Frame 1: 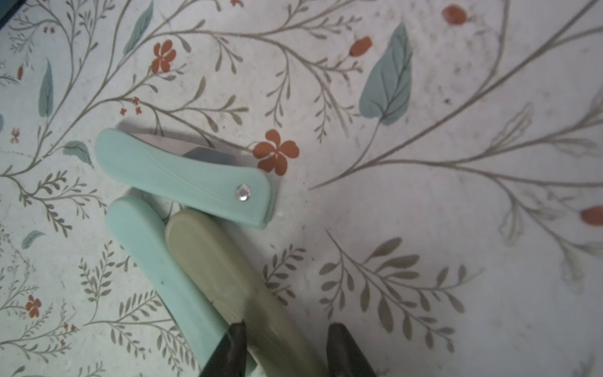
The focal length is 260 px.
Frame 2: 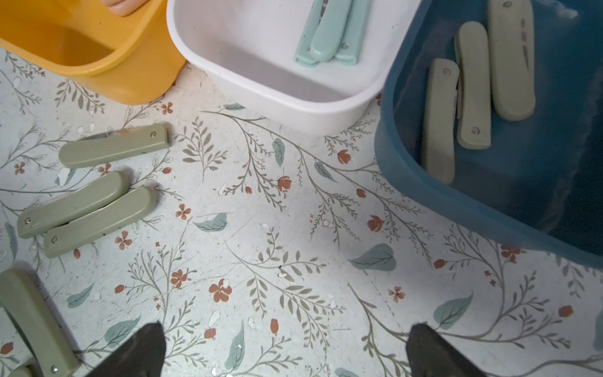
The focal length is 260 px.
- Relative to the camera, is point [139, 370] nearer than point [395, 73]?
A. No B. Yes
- B
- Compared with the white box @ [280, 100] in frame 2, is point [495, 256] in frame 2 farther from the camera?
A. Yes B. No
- A
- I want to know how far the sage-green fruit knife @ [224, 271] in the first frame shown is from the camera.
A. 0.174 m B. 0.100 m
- B
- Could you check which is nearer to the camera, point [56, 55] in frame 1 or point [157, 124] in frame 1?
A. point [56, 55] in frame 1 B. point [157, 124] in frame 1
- B
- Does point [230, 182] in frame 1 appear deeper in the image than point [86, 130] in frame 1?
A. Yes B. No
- B
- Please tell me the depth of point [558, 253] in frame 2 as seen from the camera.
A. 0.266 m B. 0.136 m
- B
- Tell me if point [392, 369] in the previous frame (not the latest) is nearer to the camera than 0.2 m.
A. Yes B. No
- A
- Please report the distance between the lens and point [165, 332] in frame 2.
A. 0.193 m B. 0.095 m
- A
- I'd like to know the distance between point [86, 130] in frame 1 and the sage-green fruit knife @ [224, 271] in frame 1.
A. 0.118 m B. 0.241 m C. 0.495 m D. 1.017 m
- A
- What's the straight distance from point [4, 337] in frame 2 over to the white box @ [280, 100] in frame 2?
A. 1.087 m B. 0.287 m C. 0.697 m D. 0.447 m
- B
